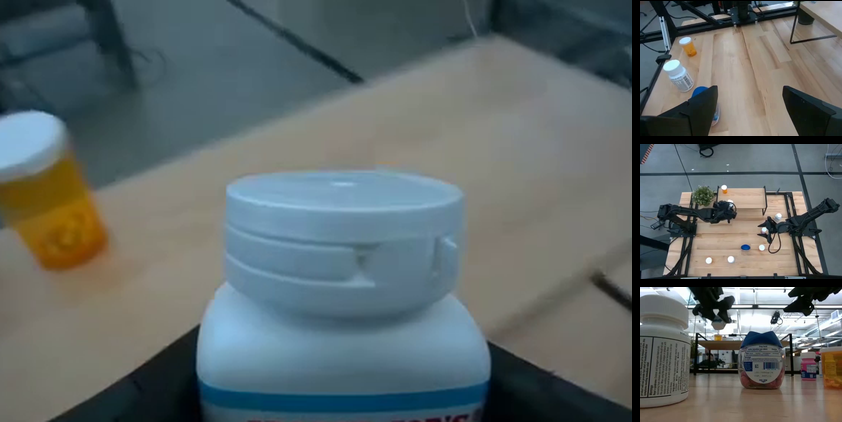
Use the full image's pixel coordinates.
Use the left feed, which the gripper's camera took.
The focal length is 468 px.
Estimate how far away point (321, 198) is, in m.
0.070
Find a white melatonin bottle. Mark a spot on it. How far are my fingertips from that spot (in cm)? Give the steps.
Where the fingertips would meet: pixel (330, 345), depth ~ 11.0 cm
White melatonin bottle: pixel (344, 346), depth ~ 6.5 cm
Forward = object depth - fingertip depth = 6.5 - 11.0 = -4.5 cm
Right of the fingertips ~ -0.2 cm
Down from the fingertips ~ -0.8 cm
Distance = sqrt(forward**2 + right**2 + down**2) = sqrt((-4.5)**2 + (-0.2)**2 + (-0.8)**2) = 4.6 cm
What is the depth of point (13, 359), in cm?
20.3
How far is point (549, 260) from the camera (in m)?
0.212
